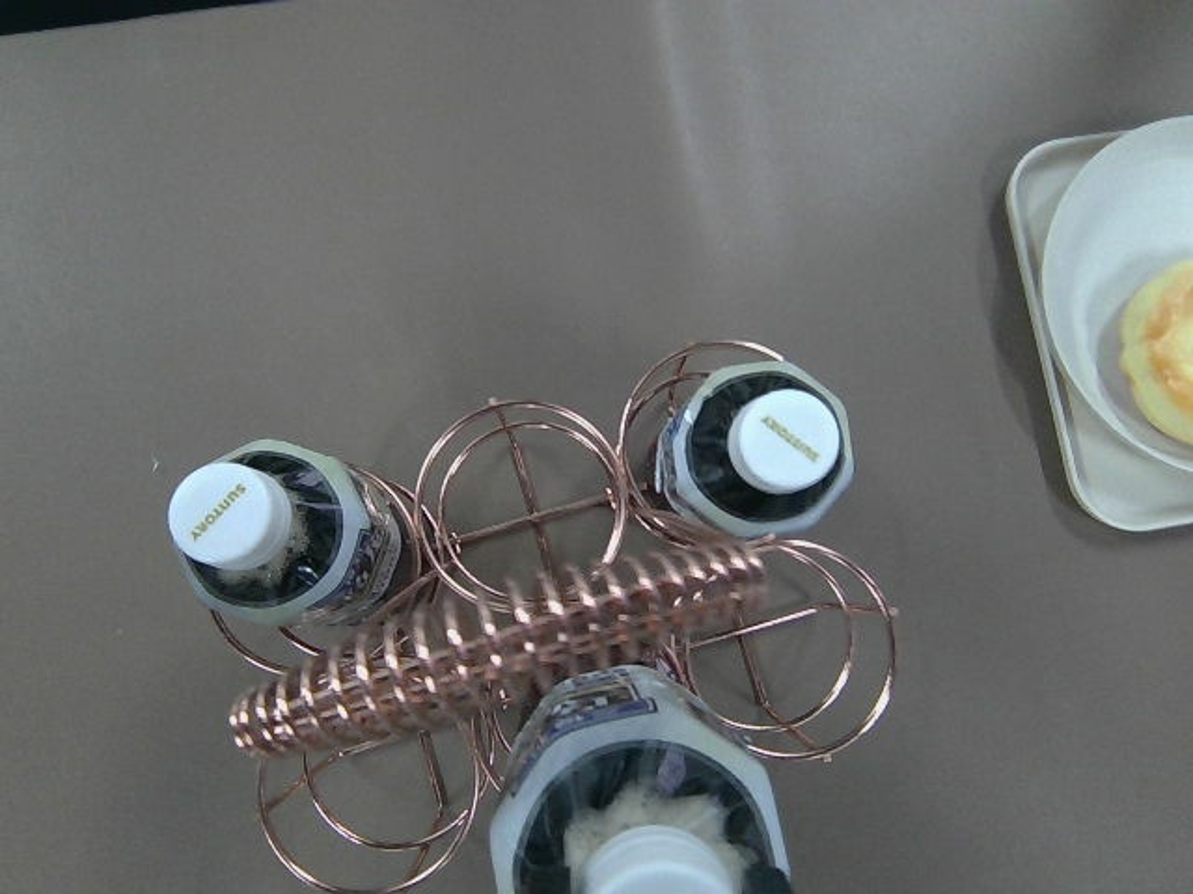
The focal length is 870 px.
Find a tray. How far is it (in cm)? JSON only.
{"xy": [1121, 485], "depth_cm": 46.4}
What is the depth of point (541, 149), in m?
0.484
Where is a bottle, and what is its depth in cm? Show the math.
Location: (287, 539)
Edges: (257, 621), (309, 452)
Apparent span = sqrt((309 - 257)^2 + (621 - 452)^2) = 177 px
Physical span: about 6.1 cm
Depth = focal length * physical span / apparent span = 870 * 6.1 / 177 = 30.0 cm
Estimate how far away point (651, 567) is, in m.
0.145
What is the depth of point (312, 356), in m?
0.466
